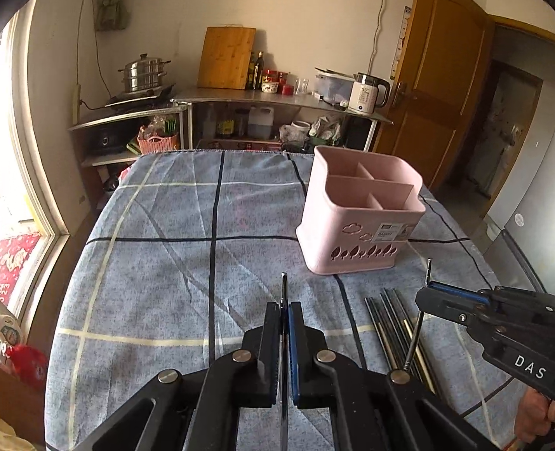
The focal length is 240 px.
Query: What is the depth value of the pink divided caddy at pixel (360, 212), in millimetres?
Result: 253 millimetres
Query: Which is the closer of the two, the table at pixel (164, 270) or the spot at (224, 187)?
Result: The table at pixel (164, 270)
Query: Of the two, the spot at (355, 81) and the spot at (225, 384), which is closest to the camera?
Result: The spot at (225, 384)
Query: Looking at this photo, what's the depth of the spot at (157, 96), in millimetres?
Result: 971 millimetres
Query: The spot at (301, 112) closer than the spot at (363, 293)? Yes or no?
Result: No
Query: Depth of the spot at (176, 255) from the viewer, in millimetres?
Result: 304 millimetres
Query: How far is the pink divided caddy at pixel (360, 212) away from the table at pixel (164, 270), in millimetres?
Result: 251 millimetres
